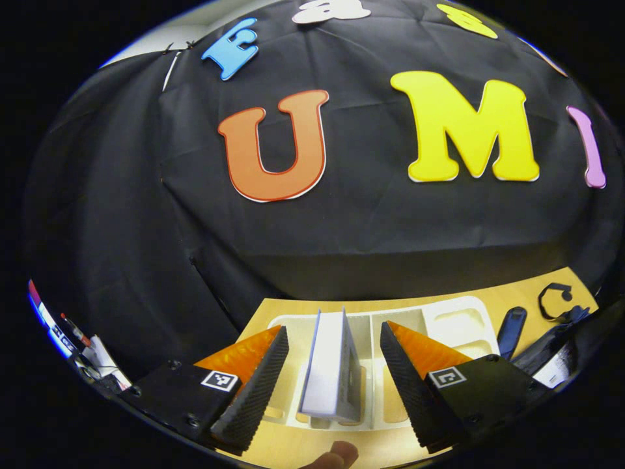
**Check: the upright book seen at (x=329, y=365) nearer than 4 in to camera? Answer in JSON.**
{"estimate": false}

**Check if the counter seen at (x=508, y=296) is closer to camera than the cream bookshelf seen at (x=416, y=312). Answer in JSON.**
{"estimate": false}

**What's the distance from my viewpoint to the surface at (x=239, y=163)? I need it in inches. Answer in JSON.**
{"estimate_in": 18.6}

